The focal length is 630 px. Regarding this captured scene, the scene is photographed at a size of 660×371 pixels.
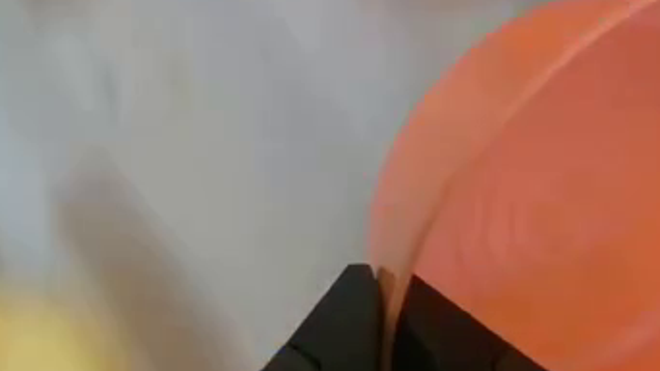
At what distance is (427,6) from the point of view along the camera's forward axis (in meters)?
0.273

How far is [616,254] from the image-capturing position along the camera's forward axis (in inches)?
5.81

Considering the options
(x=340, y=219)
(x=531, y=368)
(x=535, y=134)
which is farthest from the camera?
(x=340, y=219)

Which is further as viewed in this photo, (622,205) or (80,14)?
(80,14)

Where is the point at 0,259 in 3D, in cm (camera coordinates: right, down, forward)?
(-15.7, 3.5, 29.4)

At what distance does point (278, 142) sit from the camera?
28.0 cm

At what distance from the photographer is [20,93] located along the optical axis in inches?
11.66

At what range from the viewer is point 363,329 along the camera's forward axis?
8.0 centimetres

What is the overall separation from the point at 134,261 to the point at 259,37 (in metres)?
0.117

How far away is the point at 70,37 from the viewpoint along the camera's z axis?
29.4 cm

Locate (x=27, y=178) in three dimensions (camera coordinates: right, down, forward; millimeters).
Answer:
(-143, -3, 294)

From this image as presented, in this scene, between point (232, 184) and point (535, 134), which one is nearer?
point (535, 134)

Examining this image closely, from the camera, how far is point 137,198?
0.942ft

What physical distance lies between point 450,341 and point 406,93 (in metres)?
0.206

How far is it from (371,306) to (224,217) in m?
0.201

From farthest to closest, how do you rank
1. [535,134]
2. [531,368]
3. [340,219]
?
[340,219] > [535,134] > [531,368]

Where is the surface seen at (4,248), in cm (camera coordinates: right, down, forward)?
(-15.5, 3.0, 29.4)

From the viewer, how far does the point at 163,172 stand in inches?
11.25

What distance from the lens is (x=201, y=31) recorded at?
0.286m

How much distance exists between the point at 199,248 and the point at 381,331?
0.210 metres

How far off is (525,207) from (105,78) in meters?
0.220

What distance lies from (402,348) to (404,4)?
0.710ft

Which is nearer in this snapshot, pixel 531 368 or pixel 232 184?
pixel 531 368
